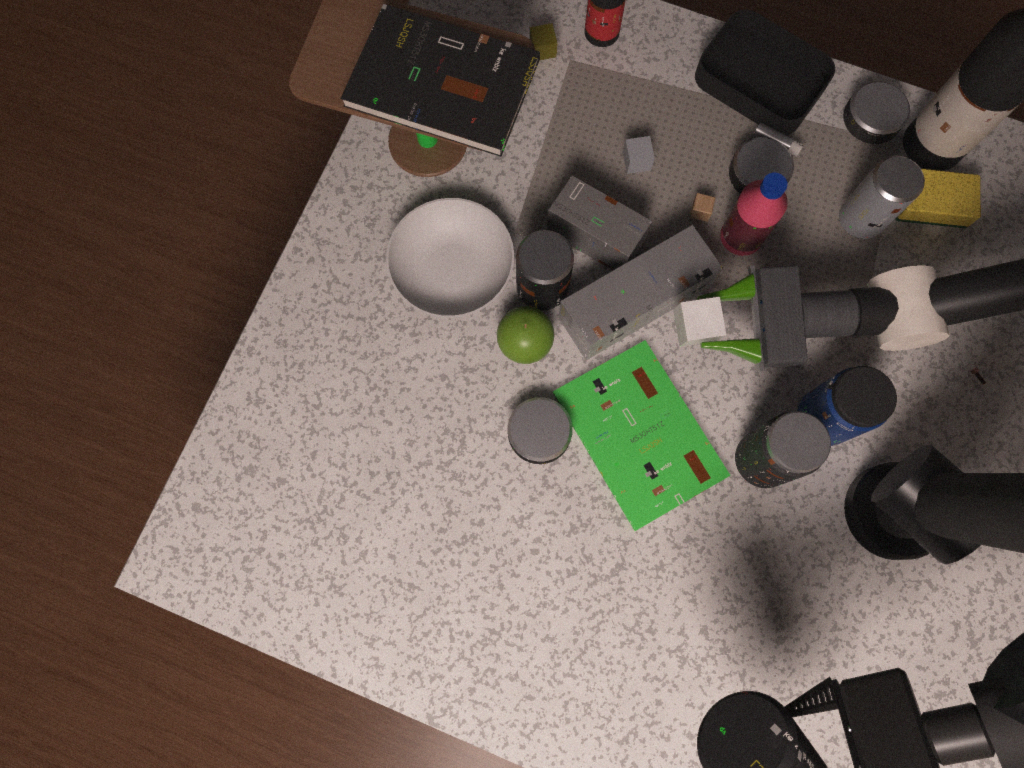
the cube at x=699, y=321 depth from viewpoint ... 980 millimeters.
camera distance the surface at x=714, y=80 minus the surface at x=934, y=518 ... 310 millimeters.
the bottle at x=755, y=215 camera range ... 1034 millimeters.
